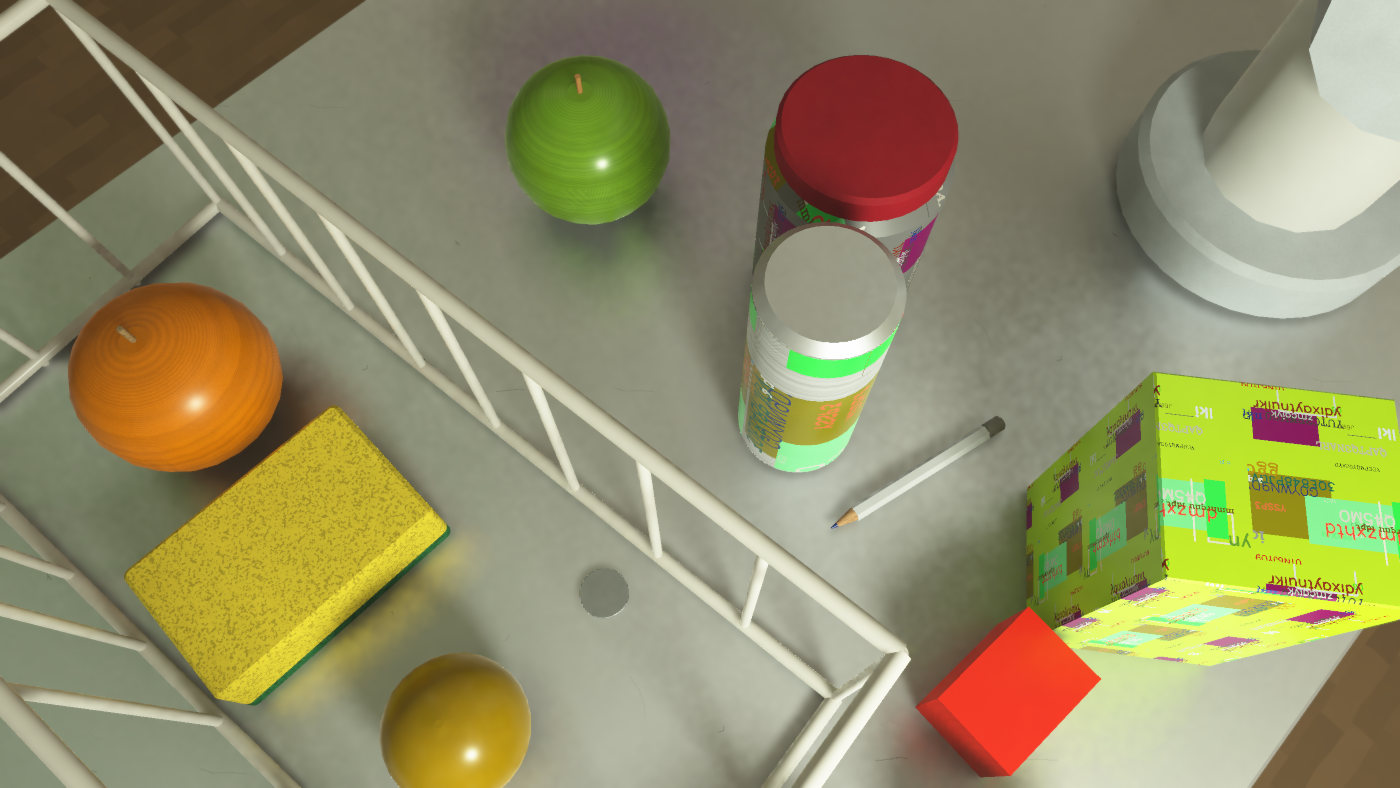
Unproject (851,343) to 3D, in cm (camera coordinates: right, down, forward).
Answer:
(5.0, -1.7, 32.7)

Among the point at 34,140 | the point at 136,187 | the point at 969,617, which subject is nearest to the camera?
the point at 969,617

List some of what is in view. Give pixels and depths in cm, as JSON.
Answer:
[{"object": "box", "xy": [1219, 522], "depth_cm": 30.3}, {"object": "sponge", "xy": [285, 558], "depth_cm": 40.0}]

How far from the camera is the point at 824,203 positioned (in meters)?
0.370

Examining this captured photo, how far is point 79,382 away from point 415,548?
14.7 cm

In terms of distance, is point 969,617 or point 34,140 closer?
point 969,617

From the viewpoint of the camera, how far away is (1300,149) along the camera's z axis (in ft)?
1.369

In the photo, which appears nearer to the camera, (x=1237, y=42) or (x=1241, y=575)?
(x=1241, y=575)

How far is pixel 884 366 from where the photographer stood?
1.540 feet

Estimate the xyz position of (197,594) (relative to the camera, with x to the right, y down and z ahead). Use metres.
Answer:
(-0.201, 0.080, 0.394)

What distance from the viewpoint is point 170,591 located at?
1.295ft

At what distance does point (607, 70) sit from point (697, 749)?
29.9 centimetres

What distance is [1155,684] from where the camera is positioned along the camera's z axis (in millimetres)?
415

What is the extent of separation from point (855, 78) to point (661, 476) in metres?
0.186

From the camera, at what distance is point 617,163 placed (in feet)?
1.452

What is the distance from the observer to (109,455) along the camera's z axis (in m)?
0.452

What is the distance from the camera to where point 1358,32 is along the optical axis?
0.338m

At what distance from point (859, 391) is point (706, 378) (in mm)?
114
